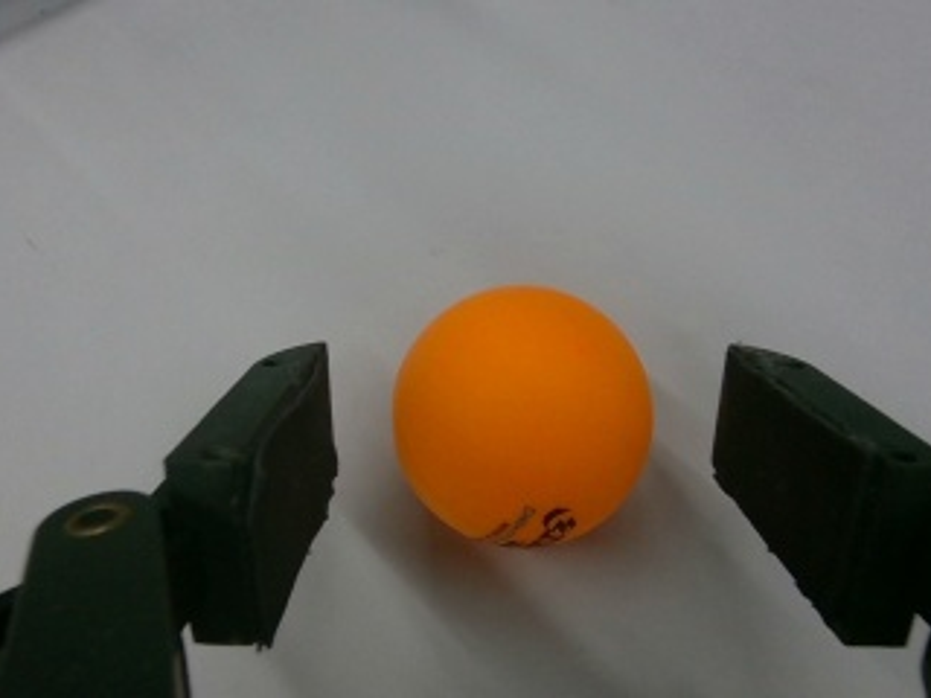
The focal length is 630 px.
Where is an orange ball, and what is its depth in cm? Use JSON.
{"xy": [522, 411], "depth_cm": 8.0}
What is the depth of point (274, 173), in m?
0.149
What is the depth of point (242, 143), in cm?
15.3
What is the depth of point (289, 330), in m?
0.130
